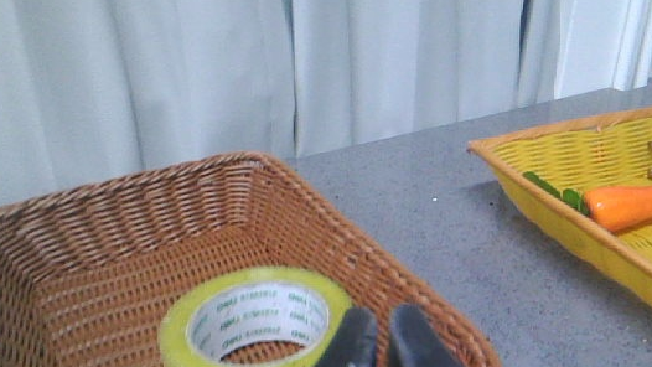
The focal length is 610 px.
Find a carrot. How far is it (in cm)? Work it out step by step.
Pixel: (617, 206)
Endpoints: (641, 186), (643, 222)
Size in the image = √((643 - 641)² + (222 - 186)²) = 36 px
Real size ≈ 3.2 cm
Distance from the camera = focal length · real size / size in the image = 610 · 3.2 / 36 = 54.2 cm
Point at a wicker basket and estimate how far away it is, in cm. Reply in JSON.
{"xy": [88, 264], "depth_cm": 47.8}
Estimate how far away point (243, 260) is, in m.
0.487
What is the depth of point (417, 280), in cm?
38.4
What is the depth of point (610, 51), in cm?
91.1
